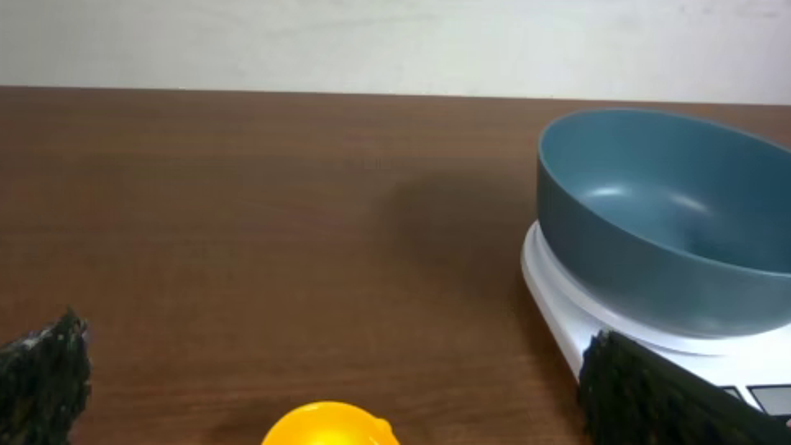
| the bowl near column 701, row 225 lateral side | right |
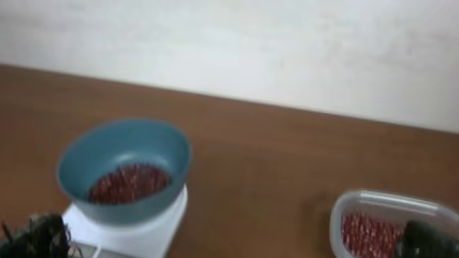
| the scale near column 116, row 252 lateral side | left |
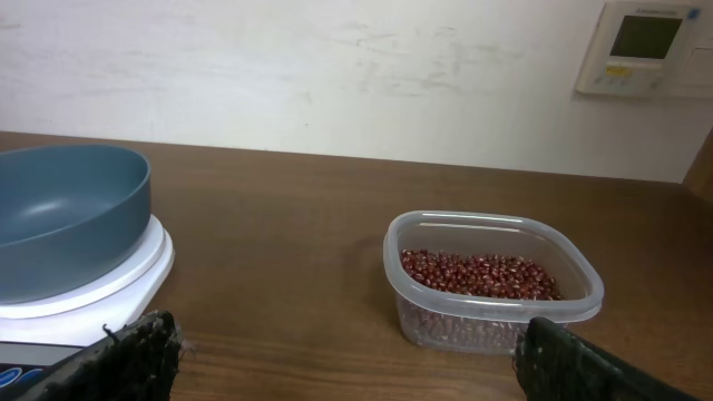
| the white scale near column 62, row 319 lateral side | left |
